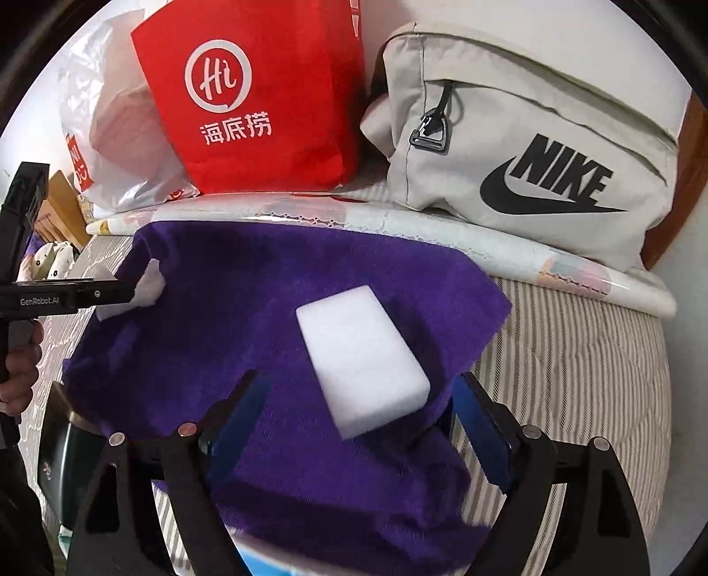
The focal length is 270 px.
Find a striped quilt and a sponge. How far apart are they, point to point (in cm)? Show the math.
Striped quilt: at (575, 376), depth: about 16.2 cm
Sponge: at (360, 359), depth: about 13.7 cm
Difference in the image plane: about 17.5 cm
Depth difference = 16.2 - 13.7 = 2.5 cm
Distance = sqrt(difference in the image plane^2 + depth difference^2) = sqrt(17.5^2 + 2.5^2) = 17.7 cm
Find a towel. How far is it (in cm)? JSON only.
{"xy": [265, 288], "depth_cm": 21.5}
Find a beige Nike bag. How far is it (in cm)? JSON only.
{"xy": [531, 133], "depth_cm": 14.4}
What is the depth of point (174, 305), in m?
0.214
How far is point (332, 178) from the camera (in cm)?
26.4
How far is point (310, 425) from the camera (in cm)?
15.6
